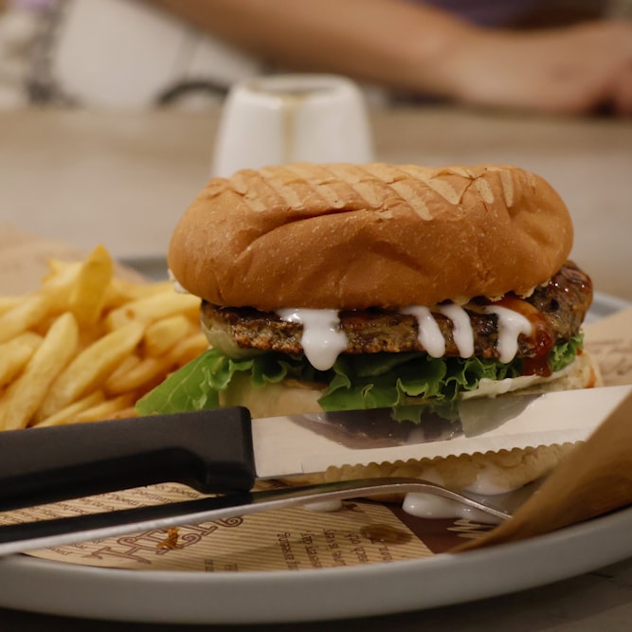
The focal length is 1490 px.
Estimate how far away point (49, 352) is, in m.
0.45
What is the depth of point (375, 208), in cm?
40.0
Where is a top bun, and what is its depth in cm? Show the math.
Position in the image: (370, 237)
Endpoints: (171, 245), (571, 228)
Span in the image = sqrt((571 - 171)^2 + (245 - 228)^2) = 400 px
True span ≈ 10.9 cm
Distance from the camera = focal length * true span / span in the image = 1490 * 10.9 / 400 = 40.6 cm
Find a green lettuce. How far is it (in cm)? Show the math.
Position in the image: (344, 380)
Endpoints: (135, 406), (571, 361)
Span in the image = sqrt((571 - 135)^2 + (406 - 361)^2) = 438 px
True span ≈ 11.9 cm
Distance from the camera = focal length * true span / span in the image = 1490 * 11.9 / 438 = 40.5 cm
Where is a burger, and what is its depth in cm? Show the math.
Position in the image: (379, 288)
Endpoints: (182, 288), (591, 284)
Span in the image = sqrt((591 - 182)^2 + (288 - 284)^2) = 409 px
True span ≈ 11.1 cm
Distance from the camera = focal length * true span / span in the image = 1490 * 11.1 / 409 = 40.4 cm
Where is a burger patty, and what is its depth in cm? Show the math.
Position in the image: (401, 330)
Endpoints: (207, 333), (586, 313)
Span in the image = sqrt((586 - 207)^2 + (333 - 313)^2) = 380 px
True span ≈ 10.4 cm
Distance from the camera = focal length * true span / span in the image = 1490 * 10.4 / 380 = 40.8 cm
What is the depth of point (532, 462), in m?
0.41
